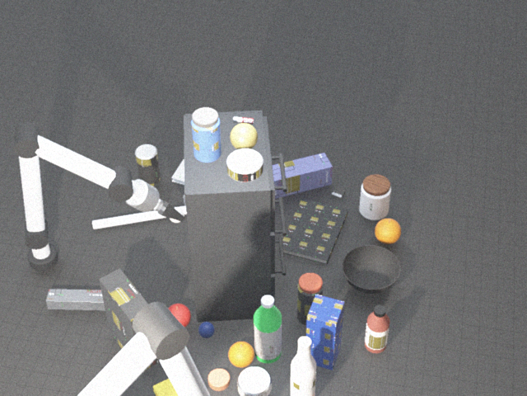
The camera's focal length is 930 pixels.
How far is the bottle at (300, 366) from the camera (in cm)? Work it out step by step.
Physical size ~ 5.6 cm
Edge pixels: (291, 366), (315, 366)
Size in the image = 315 - 291 = 24 px
Depth = focal length * physical size / size in the image = 930 * 5.6 / 24 = 217.0 cm
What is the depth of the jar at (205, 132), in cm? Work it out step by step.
Physical size ~ 13.1 cm
Edge pixels: (204, 107), (208, 161)
Size in the image = sqrt((208 - 204)**2 + (161 - 107)**2) = 54 px
Depth = focal length * physical size / size in the image = 930 * 13.1 / 54 = 225.6 cm
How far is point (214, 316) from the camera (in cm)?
247.5
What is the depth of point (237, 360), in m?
2.35
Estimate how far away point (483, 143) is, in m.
2.98
